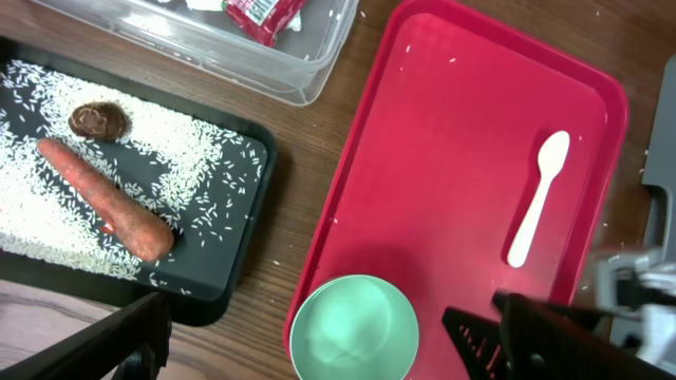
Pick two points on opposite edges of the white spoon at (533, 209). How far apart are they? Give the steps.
Real size ≈ 16.0 cm
Opposite edges: (514, 267), (560, 131)
Size in pixels = √((560 − 514)² + (267 − 131)²) = 144 px
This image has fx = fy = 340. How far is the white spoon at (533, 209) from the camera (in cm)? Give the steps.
Distance from the camera = focal length × real size ÷ size in pixels = 340 × 16.0 ÷ 144 = 37.8 cm
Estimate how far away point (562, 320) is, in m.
0.075
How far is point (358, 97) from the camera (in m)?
0.355
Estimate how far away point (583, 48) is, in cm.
39.8
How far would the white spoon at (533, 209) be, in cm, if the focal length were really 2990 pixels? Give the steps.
Distance from the camera = focal length × real size ÷ size in pixels = 2990 × 16.0 ÷ 144 = 332.2 cm
